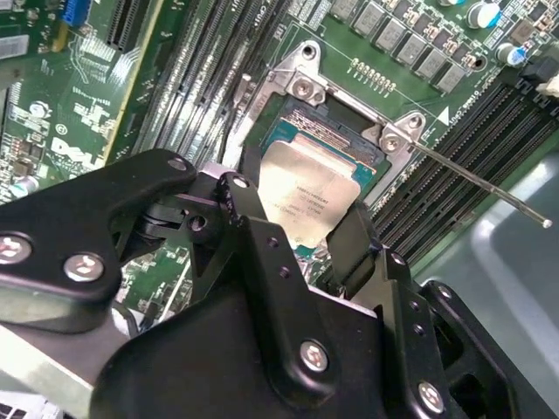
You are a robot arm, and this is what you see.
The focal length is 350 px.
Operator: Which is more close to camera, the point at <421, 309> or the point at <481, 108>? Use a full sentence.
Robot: Of the point at <421, 309> and the point at <481, 108>, the one in front from the camera's view is the point at <421, 309>.
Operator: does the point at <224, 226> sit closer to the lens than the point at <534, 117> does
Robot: Yes.
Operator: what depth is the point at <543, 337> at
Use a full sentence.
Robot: The estimated depth of the point at <543, 337> from the camera is 129 millimetres.
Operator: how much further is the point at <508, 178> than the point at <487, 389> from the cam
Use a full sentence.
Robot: The additional distance from the camera to the point at <508, 178>, beyond the point at <487, 389>, is 81 millimetres.
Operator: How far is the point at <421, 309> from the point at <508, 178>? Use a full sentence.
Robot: Taking depth into account, the point at <421, 309> and the point at <508, 178> are 112 millimetres apart.
